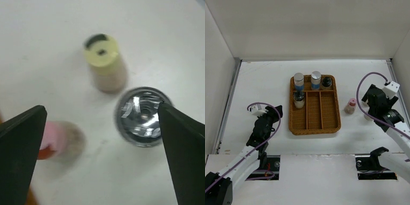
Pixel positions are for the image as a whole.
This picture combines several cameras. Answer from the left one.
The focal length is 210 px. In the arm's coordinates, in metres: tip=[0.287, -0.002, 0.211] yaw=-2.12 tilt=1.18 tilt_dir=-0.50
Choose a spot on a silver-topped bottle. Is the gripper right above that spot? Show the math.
Silver-topped bottle: at (142, 116)
Spot straight below the gripper: (112, 121)
Offset right in the picture ≈ 0.029 m
Offset up in the picture ≈ 0.004 m
Picture right, in the arm's axes = (cos(yaw), sin(yaw)) = (cos(-2.12), sin(-2.12)) = (-0.522, -0.853)
Picture up, in the arm's axes = (-sin(yaw), cos(yaw)) = (0.853, -0.522)
Move = offset right × picture right + offset up × picture up = 0.029 × (-0.522, -0.853) + 0.004 × (0.853, -0.522) = (-0.012, -0.027) m
Target = tip + move = (0.287, -0.002) + (-0.012, -0.027) = (0.275, -0.029) m
Distance to move = √((-0.012)² + (-0.027)²) = 0.030 m
Lined up (within 0.02 m)? 0.030 ≥ 0.02, so no
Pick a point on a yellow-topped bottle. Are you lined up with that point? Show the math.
Yellow-topped bottle: at (104, 61)
Spot straight below the gripper: (112, 121)
Offset right in the picture ≈ -0.012 m
Offset up in the picture ≈ 0.078 m
Picture right, in the arm's axes = (cos(yaw), sin(yaw)) = (cos(-2.12), sin(-2.12)) = (-0.522, -0.853)
Picture up, in the arm's axes = (-sin(yaw), cos(yaw)) = (0.853, -0.522)
Move = offset right × picture right + offset up × picture up = -0.012 × (-0.522, -0.853) + 0.078 × (0.853, -0.522) = (0.073, -0.030) m
Target = tip + move = (0.287, -0.002) + (0.073, -0.030) = (0.360, -0.032) m
Distance to move = √(0.073² + (-0.030)²) = 0.079 m
Lined up (within 0.02 m)? 0.079 ≥ 0.02, so no
